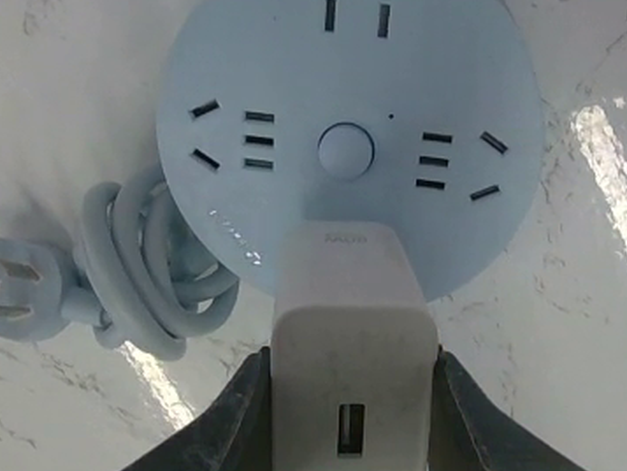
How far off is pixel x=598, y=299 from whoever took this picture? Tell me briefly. It's about 20.9 cm away.
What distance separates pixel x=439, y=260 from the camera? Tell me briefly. The depth is 19.6 cm.
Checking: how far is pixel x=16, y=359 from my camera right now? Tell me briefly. 27.8 cm.
